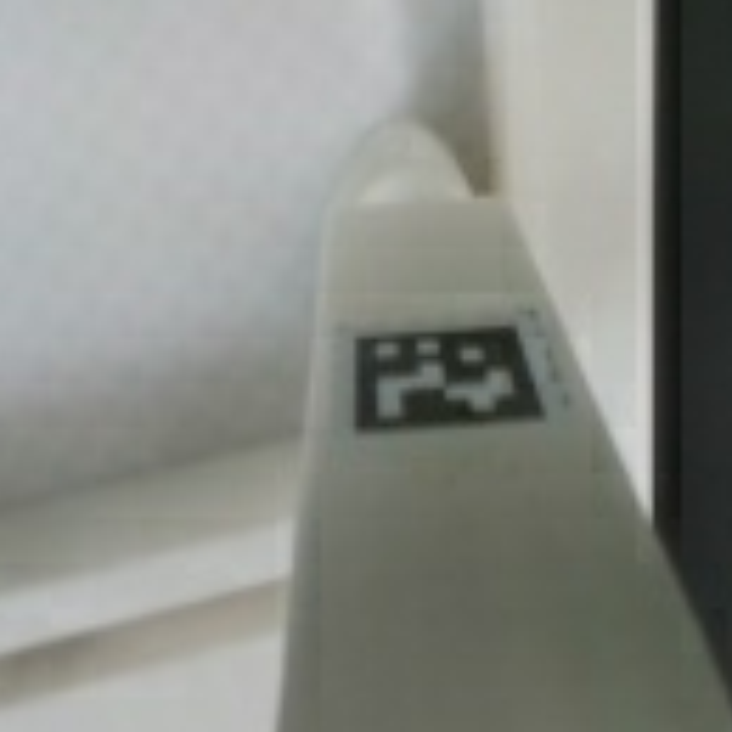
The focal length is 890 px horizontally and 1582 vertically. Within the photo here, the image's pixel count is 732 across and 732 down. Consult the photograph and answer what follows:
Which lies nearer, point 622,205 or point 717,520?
point 622,205

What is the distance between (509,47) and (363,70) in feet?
0.119

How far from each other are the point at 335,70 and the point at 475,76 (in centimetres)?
2.9

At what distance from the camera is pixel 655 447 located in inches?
8.05

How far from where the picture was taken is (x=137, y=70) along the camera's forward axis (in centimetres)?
18.2

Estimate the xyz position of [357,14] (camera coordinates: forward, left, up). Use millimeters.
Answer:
(182, 2, 40)

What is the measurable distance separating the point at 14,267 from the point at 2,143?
0.014 metres

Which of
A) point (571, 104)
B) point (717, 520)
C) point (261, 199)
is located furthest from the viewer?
point (717, 520)

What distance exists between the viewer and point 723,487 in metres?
0.207

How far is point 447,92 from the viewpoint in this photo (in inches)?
7.31

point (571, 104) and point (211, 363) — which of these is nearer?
point (571, 104)

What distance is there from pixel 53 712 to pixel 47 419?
3.6 cm

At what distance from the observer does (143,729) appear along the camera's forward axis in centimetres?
17.9

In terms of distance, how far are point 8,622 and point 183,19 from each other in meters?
0.074

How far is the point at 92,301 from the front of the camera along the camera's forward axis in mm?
190

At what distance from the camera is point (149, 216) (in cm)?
18.7

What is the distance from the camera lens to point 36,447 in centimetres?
19.5

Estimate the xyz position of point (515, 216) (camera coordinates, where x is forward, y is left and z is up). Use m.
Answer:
(0.164, -0.028, 0.015)

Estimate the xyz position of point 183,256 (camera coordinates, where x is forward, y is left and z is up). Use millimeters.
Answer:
(189, 38, 13)

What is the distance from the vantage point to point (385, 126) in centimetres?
18.6

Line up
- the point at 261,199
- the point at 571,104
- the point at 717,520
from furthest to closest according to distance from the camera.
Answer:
the point at 717,520 → the point at 261,199 → the point at 571,104

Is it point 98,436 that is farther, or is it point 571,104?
point 98,436

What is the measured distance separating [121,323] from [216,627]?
0.043 m
